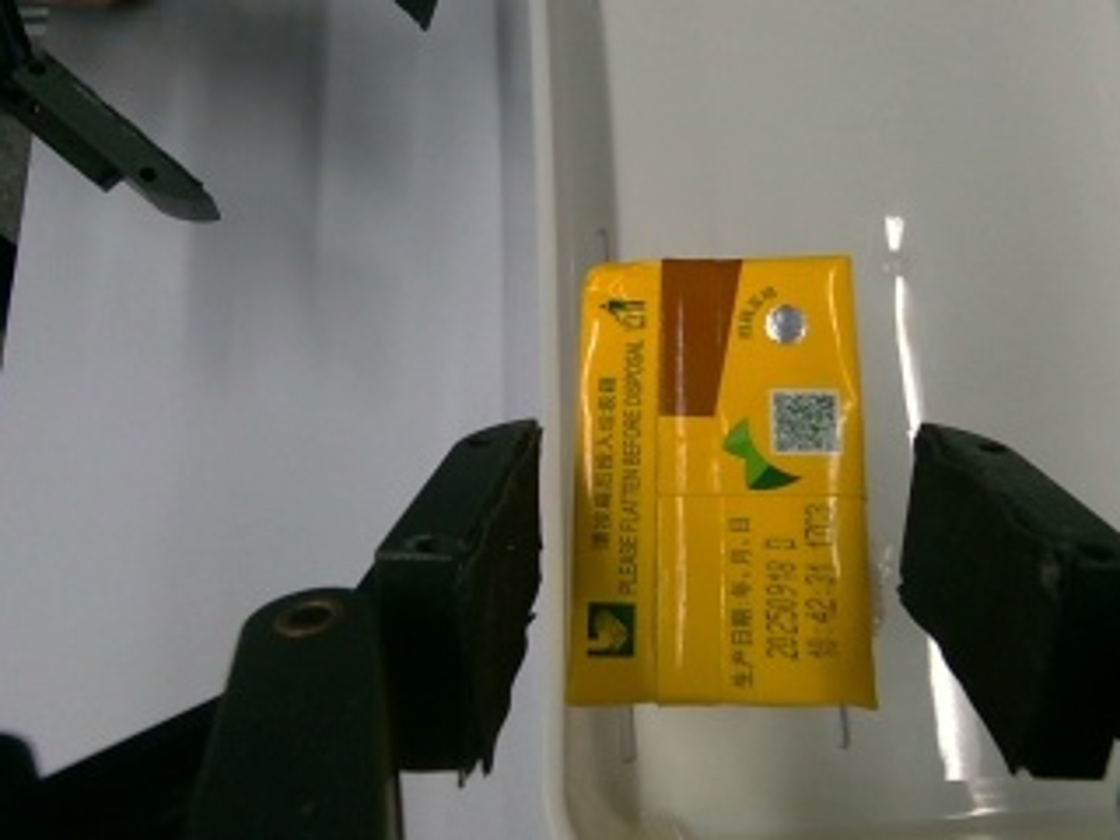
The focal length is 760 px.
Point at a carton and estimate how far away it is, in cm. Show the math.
Location: (722, 474)
Endpoints: (721, 260), (721, 705)
Size in the image = 705 - 260 = 445 px
Physical size ≈ 6.3 cm
Depth = focal length * physical size / size in the image = 760 * 6.3 / 445 = 10.8 cm
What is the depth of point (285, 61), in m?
0.257
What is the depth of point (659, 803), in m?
0.192
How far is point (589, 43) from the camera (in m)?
0.247
